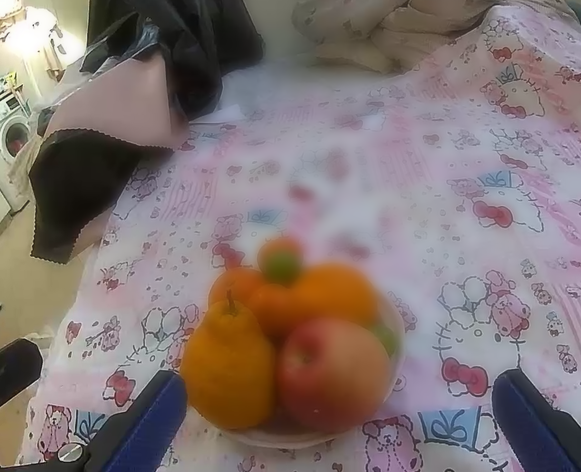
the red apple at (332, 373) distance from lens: 0.220 metres
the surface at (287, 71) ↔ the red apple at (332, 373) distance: 1.190 metres
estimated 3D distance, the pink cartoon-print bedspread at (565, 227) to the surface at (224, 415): 0.414 metres
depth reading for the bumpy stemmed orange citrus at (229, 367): 0.239 metres
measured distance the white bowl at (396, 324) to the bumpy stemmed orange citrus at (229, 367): 0.156 metres
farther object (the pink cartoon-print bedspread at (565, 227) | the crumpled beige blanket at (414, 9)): the crumpled beige blanket
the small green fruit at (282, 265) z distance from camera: 0.334 metres
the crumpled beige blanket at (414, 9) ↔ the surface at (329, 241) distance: 0.746 metres
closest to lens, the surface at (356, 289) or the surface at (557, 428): the surface at (557, 428)
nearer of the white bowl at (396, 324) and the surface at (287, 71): the white bowl at (396, 324)
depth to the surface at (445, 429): 0.238 metres
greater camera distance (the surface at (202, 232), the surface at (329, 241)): the surface at (202, 232)
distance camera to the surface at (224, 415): 0.240 metres
